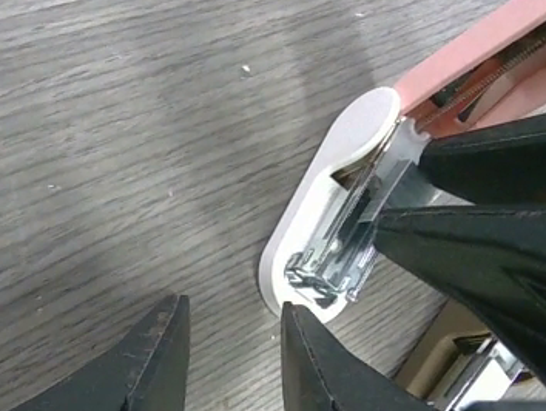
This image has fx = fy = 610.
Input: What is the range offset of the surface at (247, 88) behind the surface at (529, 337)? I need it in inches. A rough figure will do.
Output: 1 in
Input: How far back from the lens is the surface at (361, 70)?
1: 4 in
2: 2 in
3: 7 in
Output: 3: 7 in
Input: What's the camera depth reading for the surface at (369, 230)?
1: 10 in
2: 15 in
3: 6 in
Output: 3: 6 in
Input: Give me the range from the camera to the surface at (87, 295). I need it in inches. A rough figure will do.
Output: 5 in
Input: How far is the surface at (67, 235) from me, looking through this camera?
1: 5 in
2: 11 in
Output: 1: 5 in
